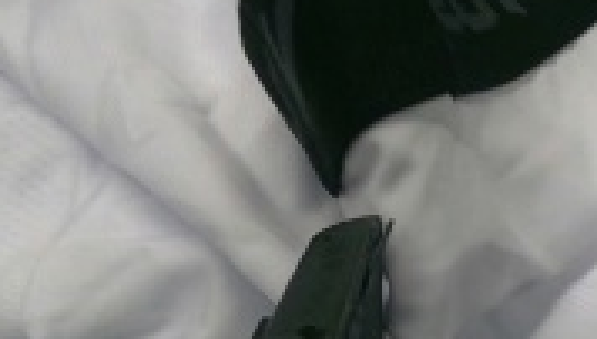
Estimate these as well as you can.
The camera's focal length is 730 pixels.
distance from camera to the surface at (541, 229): 12.7 cm
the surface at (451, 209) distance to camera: 10.8 cm
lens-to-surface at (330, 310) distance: 7.6 cm
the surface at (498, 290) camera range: 12.5 cm
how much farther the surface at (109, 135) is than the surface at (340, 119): 5.1 cm
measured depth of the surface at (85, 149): 16.7 cm
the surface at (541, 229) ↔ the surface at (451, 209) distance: 2.9 cm
